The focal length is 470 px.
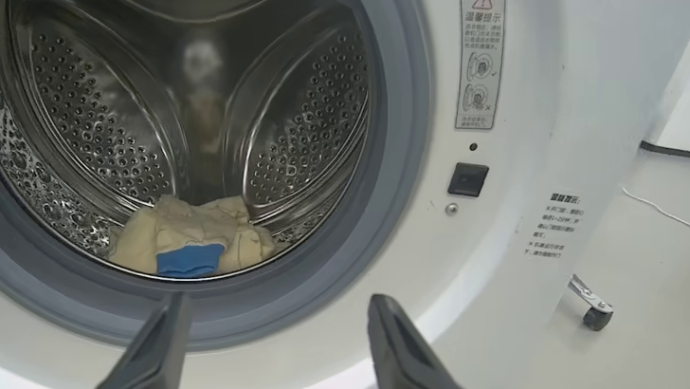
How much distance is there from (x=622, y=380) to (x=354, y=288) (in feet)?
2.73

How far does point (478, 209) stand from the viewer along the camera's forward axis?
32.6 centimetres

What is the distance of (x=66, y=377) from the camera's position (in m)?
0.33

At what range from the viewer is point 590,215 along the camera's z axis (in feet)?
1.07

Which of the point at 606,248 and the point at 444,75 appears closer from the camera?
the point at 444,75

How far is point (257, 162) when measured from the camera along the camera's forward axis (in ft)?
1.96

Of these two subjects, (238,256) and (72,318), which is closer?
(72,318)

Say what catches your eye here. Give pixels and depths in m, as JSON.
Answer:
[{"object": "grey rubber gasket", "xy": [399, 146], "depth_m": 0.296}, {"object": "soft clothes", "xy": [187, 237], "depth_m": 0.453}, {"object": "shiny steel drum", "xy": [96, 118], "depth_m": 0.568}]

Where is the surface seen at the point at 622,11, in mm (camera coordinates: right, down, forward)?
(144, -95, 272)

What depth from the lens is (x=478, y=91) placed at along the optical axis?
0.965ft

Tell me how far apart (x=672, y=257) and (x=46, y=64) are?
5.809ft

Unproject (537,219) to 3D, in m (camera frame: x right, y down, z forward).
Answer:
(0.123, 0.017, 0.319)

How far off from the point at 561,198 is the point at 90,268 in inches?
13.87

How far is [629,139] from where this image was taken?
12.08 inches

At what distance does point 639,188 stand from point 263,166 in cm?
219.2

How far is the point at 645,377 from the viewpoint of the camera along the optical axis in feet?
3.11

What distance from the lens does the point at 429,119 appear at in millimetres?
298

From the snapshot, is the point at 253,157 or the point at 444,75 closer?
the point at 444,75
